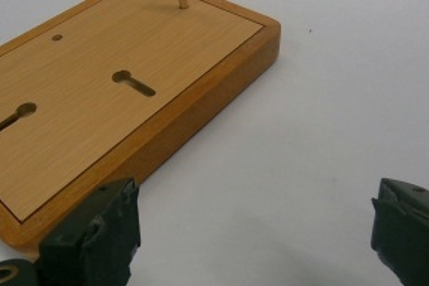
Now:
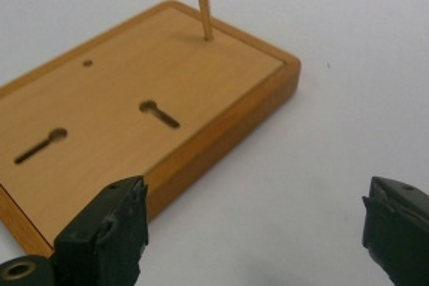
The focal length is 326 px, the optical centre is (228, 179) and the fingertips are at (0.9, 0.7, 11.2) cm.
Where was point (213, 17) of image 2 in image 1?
out of view
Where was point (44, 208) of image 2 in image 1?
[12, 183]
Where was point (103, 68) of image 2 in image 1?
[74, 41]
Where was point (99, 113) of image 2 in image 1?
[70, 85]
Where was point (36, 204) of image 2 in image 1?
[3, 179]
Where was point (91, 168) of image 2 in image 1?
[63, 140]
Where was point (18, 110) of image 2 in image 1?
out of view
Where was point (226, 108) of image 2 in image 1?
[203, 74]
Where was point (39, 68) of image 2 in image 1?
[6, 44]
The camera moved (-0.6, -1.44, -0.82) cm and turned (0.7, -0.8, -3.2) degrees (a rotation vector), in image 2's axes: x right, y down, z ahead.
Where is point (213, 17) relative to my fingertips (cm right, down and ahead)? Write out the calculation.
Match in image 1: out of view, so can't triangulate
Estimated depth ~ 22.2 cm
Right of the camera = (x - centre x) * depth / focal length = (213 - 228) * 22.2 / 326 = -1.0 cm
Down from the camera = (y - centre y) * depth / focal length = (17 - 179) * 22.2 / 326 = -11.0 cm
From the fingertips = (right, down, depth) - fingertips = (-1.0, -11.0, 22.2) - (0.9, 0.7, 11.2) = (-1.9, -11.7, 11.0) cm
Is that point where the fingertips would close? no
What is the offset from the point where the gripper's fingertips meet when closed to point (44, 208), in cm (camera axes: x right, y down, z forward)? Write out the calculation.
Match in image 1: (12, 183)
Lens distortion: small
Without the rotation = (12, 183) rotated by (-0.7, 0.8, 3.2) degrees = (18, 175)
Disparity in y = 175 - 208 = -33 px
Pixels from centre = 175 - 179 = -4 px
Depth = (focal length * move down - pixels from centre * move ahead) / disparity = (326 * (-1.44) - (-4) * (-0.82)) / (-33) = (-469.44 - 3.28) / (-33) = -472.72 / (-33) = 14.3 cm
Right of the camera = (x - centre x) * depth / focal length = (44 - 228) * 14.3 / 326 = -8.1 cm
Down from the camera = (y - centre y) * depth / focal length = (208 - 179) * 14.3 / 326 = 1.3 cm
From the fingertips = (right, down, depth) - fingertips = (-8.1, 1.3, 14.3) - (0.9, 0.7, 11.2) = (-9.0, 0.6, 3.1) cm
Is that point where the fingertips would close? no
